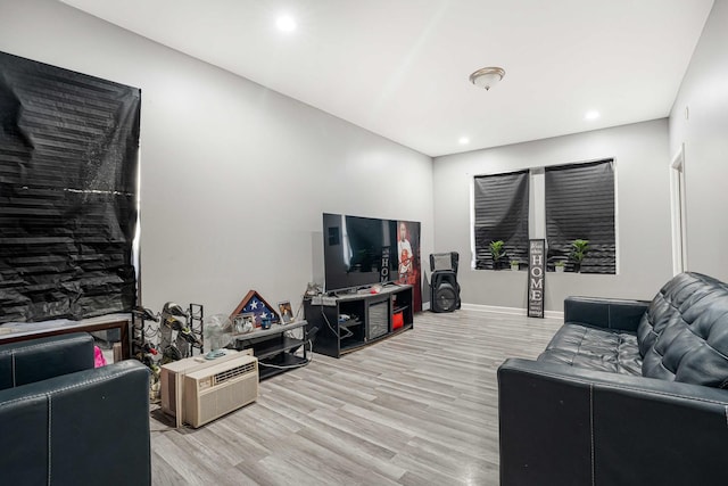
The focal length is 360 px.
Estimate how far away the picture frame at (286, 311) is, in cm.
346.8
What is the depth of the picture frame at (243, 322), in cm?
294.5
